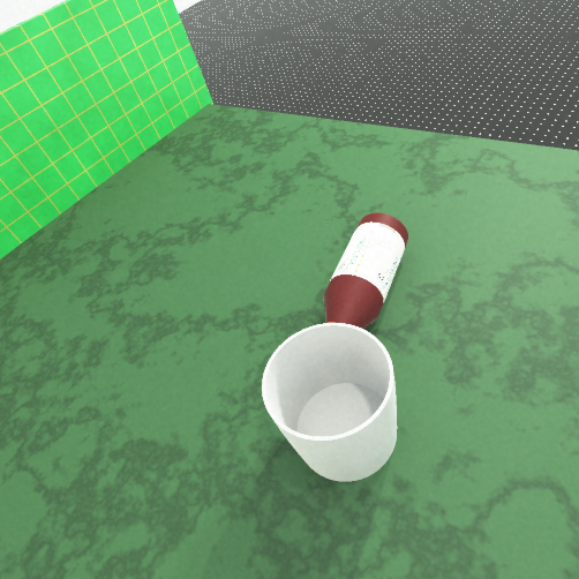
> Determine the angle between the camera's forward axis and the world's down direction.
45 deg
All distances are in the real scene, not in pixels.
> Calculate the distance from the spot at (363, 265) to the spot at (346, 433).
181 mm
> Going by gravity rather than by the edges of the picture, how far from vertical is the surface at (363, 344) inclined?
2 deg
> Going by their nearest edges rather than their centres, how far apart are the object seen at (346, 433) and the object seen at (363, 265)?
19 mm
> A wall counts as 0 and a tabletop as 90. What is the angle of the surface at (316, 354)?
3 deg
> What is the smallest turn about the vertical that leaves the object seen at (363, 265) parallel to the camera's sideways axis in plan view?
65 deg
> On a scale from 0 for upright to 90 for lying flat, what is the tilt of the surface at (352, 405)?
90 deg
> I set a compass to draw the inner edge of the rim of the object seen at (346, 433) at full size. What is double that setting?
88 mm
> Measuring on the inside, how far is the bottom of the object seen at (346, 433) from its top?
79 mm
